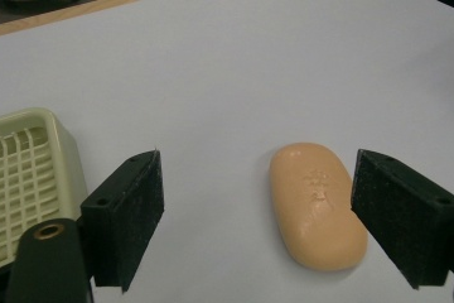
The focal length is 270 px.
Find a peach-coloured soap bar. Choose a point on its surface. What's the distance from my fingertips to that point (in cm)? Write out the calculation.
Where the fingertips would meet: pixel (252, 169), depth ~ 11.4 cm
Peach-coloured soap bar: pixel (323, 230), depth ~ 16.4 cm
Forward = object depth - fingertip depth = 16.4 - 11.4 = 5.0 cm
Right of the fingertips ~ 4.7 cm
Down from the fingertips ~ 4.0 cm
Straight-line distance = sqrt(forward**2 + right**2 + down**2) = sqrt(5.0**2 + 4.7**2 + 4.0**2) = 7.9 cm
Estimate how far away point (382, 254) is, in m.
0.179
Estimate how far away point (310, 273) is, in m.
0.171
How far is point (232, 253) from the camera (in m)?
0.178
